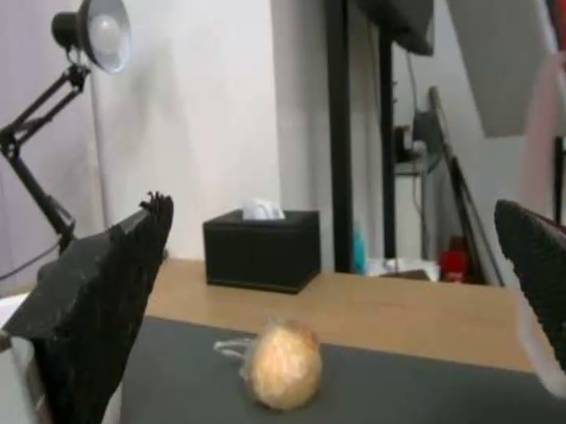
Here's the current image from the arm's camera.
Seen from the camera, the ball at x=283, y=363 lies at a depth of 40.3cm.
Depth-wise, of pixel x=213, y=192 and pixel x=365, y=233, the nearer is pixel x=213, y=192.
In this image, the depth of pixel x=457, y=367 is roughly 43.3cm.
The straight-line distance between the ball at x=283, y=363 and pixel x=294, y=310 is 22.6cm.
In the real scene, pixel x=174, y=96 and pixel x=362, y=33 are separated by 57.3cm, point to point.
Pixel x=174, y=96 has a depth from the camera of 92.7cm.
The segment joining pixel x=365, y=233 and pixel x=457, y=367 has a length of 78.0cm.
